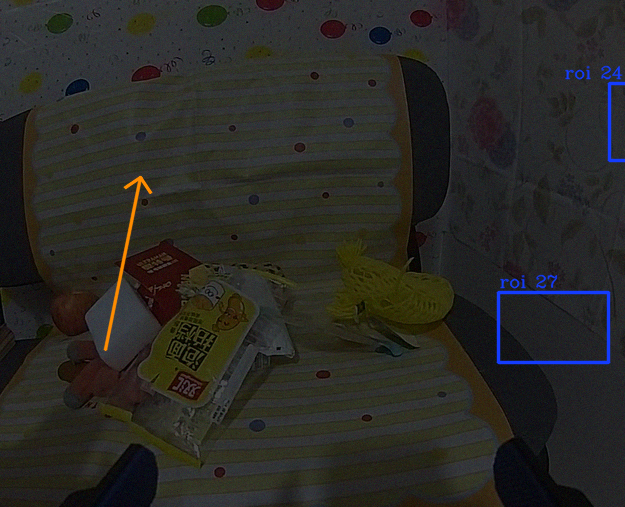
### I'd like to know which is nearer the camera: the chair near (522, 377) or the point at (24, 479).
The closer one is the point at (24, 479).

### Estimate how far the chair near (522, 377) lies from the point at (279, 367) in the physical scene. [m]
It's about 0.261 metres.

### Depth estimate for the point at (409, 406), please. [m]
Around 0.366 metres.

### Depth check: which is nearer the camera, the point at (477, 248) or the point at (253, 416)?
That's the point at (253, 416).

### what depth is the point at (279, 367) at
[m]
Maybe 0.439 metres.

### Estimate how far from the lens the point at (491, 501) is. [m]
Its depth is about 0.284 metres.

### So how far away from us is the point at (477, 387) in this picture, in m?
0.373 metres, roughly.

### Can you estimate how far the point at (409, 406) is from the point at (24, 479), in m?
I'd say 0.384 metres.

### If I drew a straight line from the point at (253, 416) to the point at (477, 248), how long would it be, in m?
Somewhere around 0.641 metres.

